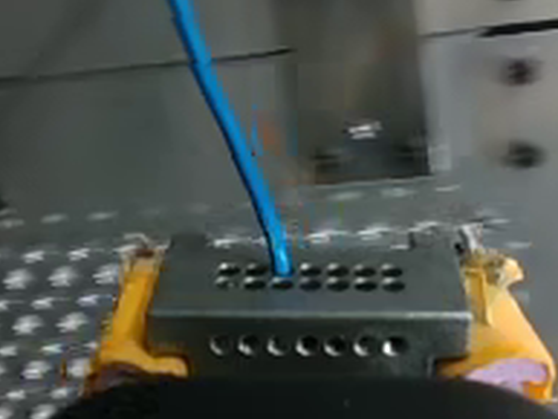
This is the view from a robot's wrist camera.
Query: Quick one: depth of the dark connector seen at (305, 325)? [inches] A rough figure will do. Digits only.
Result: 5
Query: How far would I have to move to get from the dark connector seen at (305, 325) to pixel (114, 206) in a straight line? [inches] A rough figure will do. Digits only.
Result: 10
Query: Does pixel (455, 93) lie beyond 20 in of the camera? (yes/no)
Result: No
Query: Answer this for the image: pixel (336, 125) closer to the camera than pixel (261, 275)? (yes/no)
Result: No
